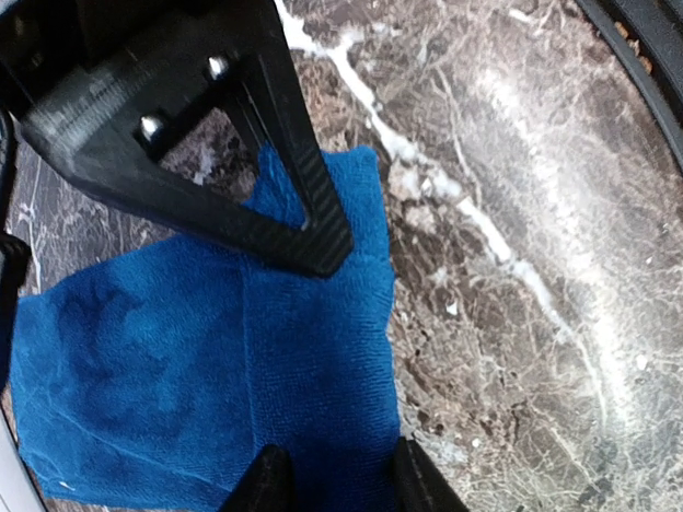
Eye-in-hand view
What's the range from the camera to the surface at (x=568, y=93)? No need to be exact.
11 cm.

Say how far the surface at (x=349, y=483) is from the surface at (x=493, y=103). No need to be exact.
13 cm.

Tell me how far into the scene the surface at (x=493, y=103) sits, measured from the camera. No need to be exact.
12 cm.

